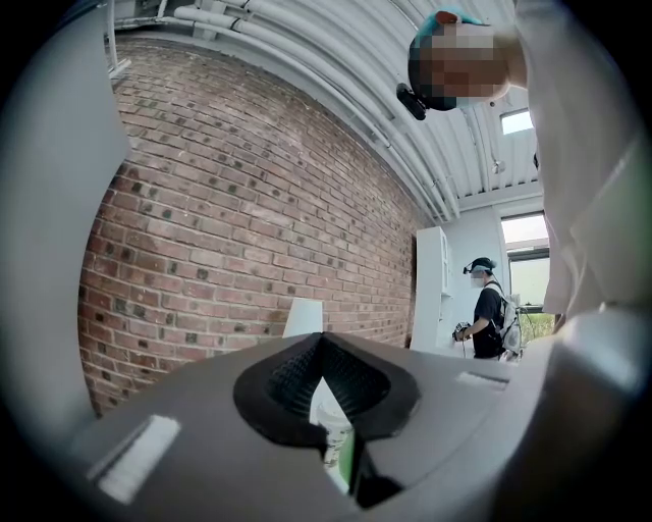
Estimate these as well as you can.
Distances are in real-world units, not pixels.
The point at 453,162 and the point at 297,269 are 2589 millimetres apart.
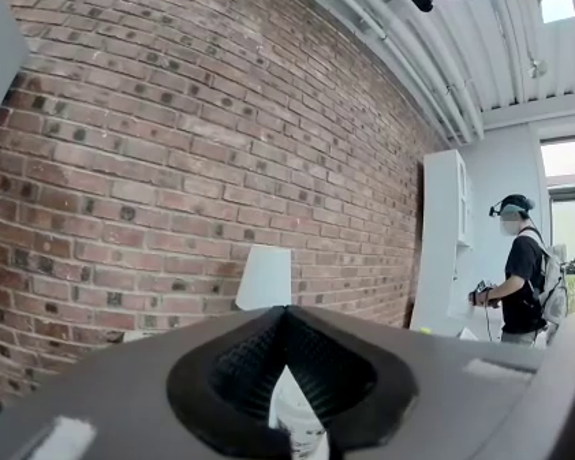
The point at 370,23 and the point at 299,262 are 1524 millimetres apart.
